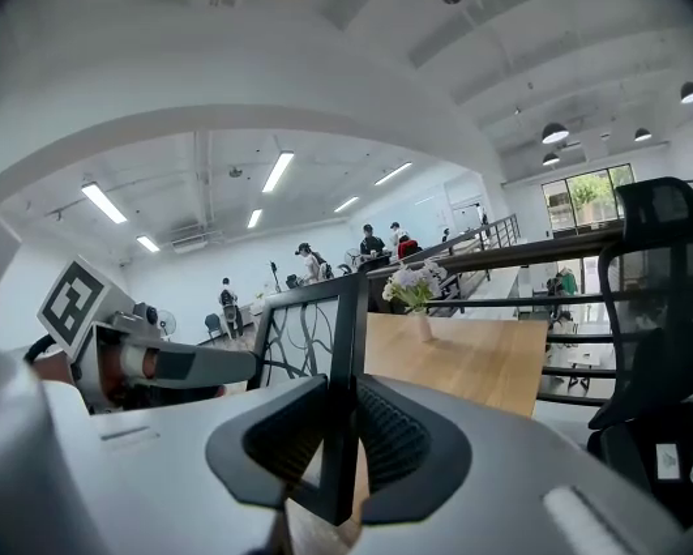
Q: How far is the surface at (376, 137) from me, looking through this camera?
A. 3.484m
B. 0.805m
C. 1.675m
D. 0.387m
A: C.
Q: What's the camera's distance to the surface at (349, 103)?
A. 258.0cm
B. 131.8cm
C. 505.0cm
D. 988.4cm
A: B.
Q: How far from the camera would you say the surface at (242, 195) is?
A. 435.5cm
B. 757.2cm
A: A.
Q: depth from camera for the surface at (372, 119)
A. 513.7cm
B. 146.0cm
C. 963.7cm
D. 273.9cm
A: B.
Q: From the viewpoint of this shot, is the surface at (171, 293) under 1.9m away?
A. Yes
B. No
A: B.
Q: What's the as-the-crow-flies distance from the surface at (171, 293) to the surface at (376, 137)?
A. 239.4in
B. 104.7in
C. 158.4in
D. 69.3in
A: A.
